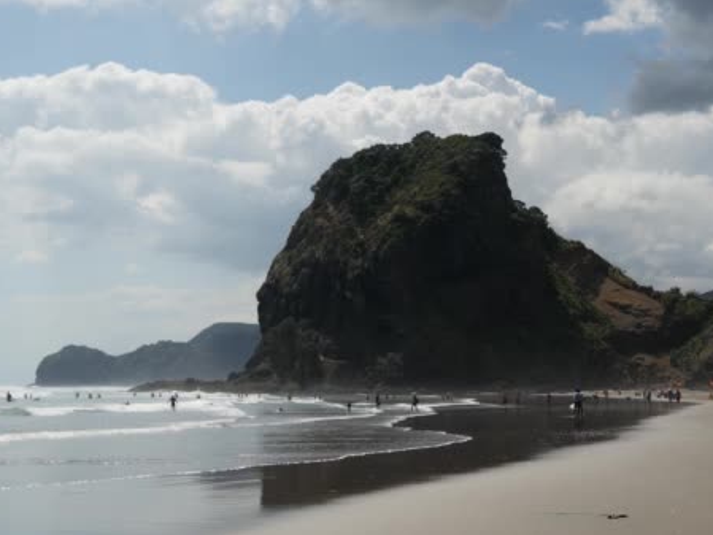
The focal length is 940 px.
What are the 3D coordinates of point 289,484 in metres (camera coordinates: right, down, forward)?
(-1.69, 5.50, 23.60)

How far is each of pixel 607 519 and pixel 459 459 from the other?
1422cm

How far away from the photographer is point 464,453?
32445 mm

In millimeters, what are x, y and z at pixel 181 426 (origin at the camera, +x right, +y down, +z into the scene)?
(-10340, 9405, 54988)

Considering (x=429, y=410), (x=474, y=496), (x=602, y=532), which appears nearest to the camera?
(x=602, y=532)

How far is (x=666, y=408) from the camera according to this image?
70.2 metres

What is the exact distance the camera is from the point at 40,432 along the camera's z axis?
48050 mm

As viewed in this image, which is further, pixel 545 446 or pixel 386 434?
pixel 386 434

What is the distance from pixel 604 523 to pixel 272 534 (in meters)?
5.52

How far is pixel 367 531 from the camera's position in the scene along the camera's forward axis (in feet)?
51.5

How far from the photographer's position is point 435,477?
80.1 feet

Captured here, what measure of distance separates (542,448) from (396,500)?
49.7 feet

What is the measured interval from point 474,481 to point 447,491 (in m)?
2.11

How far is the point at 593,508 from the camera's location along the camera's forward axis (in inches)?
672

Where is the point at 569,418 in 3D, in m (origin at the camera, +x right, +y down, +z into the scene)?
(12.98, 9.22, 57.79)

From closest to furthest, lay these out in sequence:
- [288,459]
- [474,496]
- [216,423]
[474,496] → [288,459] → [216,423]

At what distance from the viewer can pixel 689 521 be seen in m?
15.0

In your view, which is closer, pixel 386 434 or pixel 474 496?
pixel 474 496

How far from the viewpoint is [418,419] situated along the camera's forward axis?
59.3 metres

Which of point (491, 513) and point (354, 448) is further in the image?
point (354, 448)

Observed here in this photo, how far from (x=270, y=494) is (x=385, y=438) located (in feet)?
64.2

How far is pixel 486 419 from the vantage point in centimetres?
5738

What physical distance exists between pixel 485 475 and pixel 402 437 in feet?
58.3
